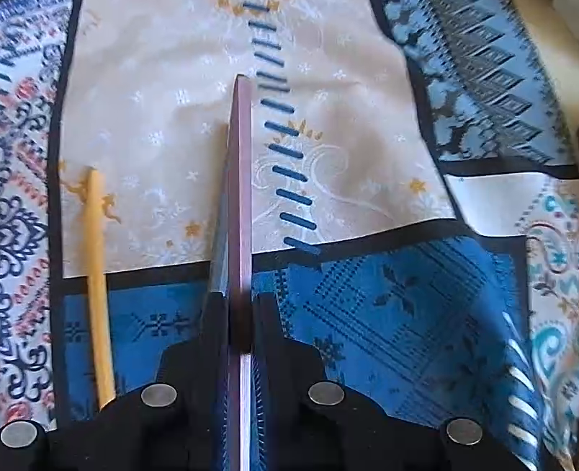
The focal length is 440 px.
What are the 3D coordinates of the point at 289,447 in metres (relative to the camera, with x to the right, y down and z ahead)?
(0.001, 0.038, 0.073)

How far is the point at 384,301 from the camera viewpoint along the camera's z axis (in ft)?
0.54

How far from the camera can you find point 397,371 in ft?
0.52

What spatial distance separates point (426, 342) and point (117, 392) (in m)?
0.12

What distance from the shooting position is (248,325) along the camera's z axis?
0.11m

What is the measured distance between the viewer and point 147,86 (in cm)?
18.8

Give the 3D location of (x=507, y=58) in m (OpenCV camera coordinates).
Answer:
(0.113, -0.085, 0.193)

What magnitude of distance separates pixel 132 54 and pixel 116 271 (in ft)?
0.35

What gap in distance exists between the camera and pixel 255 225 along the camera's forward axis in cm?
17.2

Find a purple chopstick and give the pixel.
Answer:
[241, 184]

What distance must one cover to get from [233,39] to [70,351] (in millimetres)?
157

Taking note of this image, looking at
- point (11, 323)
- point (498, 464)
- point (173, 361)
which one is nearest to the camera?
point (498, 464)

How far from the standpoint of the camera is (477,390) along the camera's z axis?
14.7 cm

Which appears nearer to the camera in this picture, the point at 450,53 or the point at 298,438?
the point at 298,438

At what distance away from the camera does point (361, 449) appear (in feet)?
0.22

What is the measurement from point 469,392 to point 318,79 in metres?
0.14

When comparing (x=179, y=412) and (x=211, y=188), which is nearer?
(x=179, y=412)

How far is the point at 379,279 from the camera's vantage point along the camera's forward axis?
0.17 m
